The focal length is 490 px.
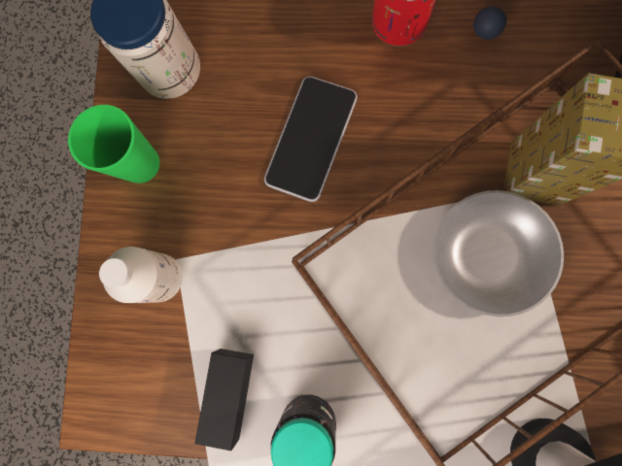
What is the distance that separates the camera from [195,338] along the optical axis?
2.046 ft

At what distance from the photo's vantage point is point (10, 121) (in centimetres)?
160.6

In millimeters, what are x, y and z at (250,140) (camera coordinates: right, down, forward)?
(-81, -124, 654)

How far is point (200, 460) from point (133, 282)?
43.64 inches

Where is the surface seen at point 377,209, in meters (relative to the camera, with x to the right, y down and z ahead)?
(0.084, -0.030, 0.625)

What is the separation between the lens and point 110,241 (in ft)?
2.120

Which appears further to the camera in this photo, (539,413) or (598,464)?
(539,413)

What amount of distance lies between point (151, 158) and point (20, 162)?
1.230 metres

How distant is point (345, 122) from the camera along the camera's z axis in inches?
25.25

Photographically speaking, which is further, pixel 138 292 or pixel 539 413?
pixel 539 413

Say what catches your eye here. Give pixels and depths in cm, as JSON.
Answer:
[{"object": "cup", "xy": [110, 143], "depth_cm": 62.0}, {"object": "box", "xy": [224, 399], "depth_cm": 56.5}, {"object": "ball", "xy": [490, 22], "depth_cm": 61.8}, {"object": "jar", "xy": [305, 434], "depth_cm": 48.2}]

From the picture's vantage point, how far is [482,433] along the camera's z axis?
58.5 centimetres

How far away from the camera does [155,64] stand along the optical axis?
1.874ft

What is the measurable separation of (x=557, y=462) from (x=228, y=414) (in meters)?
0.352

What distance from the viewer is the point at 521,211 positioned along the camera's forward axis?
1.982ft

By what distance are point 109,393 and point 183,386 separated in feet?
0.315

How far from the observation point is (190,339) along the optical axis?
624 millimetres

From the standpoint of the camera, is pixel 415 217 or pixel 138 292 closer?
pixel 138 292
